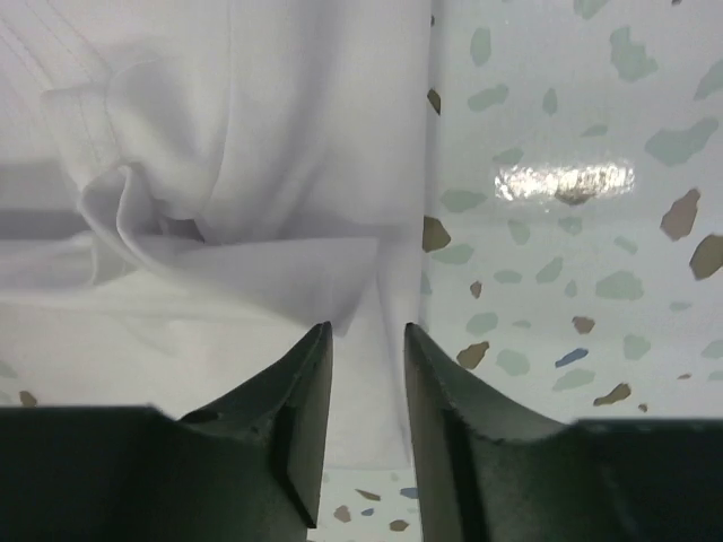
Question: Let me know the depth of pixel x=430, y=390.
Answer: 90 millimetres.

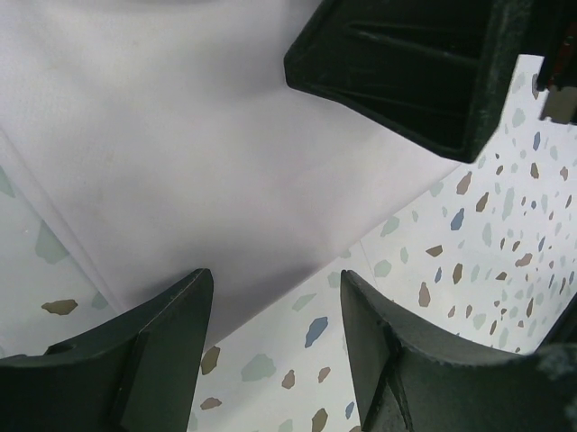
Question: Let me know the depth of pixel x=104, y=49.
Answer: 120 millimetres.

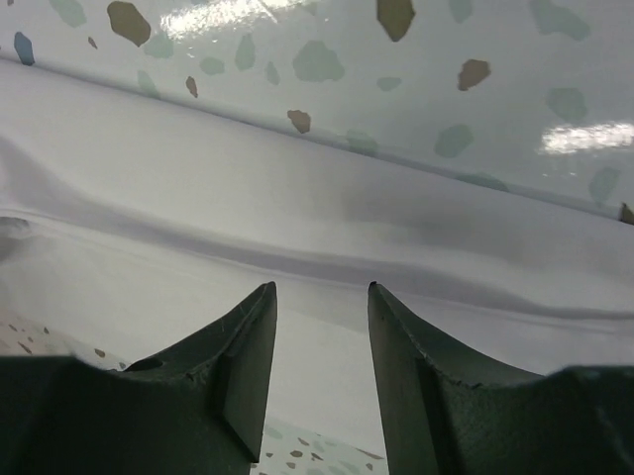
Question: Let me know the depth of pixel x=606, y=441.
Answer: 29 millimetres.

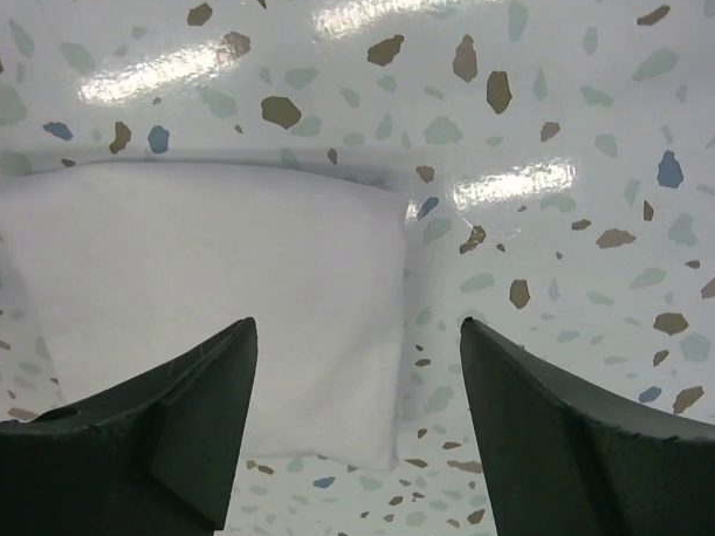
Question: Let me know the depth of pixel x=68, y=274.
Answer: 289 millimetres.

